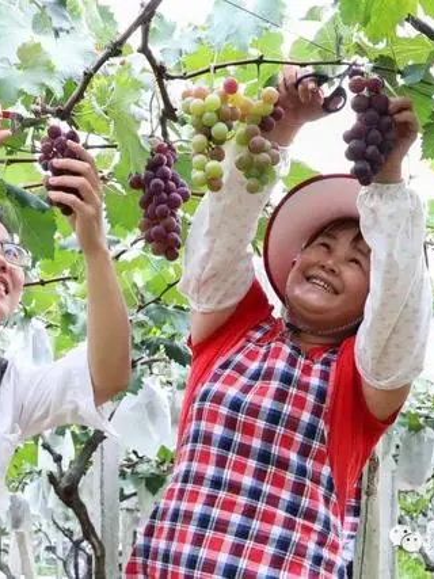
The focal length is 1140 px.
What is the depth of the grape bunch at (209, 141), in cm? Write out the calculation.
Edge pixels: (210, 89), (207, 189)
Physical span ≈ 14.2 cm
Span in the image = sqrt((210 - 207)^2 + (189 - 89)^2) = 100 px
Distance from the camera = focal length * physical span / span in the image = 1140 * 14.2 / 100 = 161.9 cm
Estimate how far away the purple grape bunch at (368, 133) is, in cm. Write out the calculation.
Edge pixels: (373, 75), (364, 185)
Physical span ≈ 15.2 cm
Span in the image = sqrt((373 - 364)^2 + (185 - 75)^2) = 110 px
Distance from the camera = focal length * physical span / span in the image = 1140 * 15.2 / 110 = 157.5 cm
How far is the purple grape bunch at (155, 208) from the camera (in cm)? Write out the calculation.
Edge pixels: (150, 149), (178, 257)
Physical span ≈ 17.9 cm
Span in the image = sqrt((178 - 150)^2 + (257 - 149)^2) = 112 px
Distance from the camera = focal length * physical span / span in the image = 1140 * 17.9 / 112 = 182.2 cm
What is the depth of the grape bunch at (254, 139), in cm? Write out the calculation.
Edge pixels: (262, 89), (259, 191)
Physical span ≈ 14.7 cm
Span in the image = sqrt((262 - 259)^2 + (191 - 89)^2) = 102 px
Distance from the camera = focal length * physical span / span in the image = 1140 * 14.7 / 102 = 164.3 cm
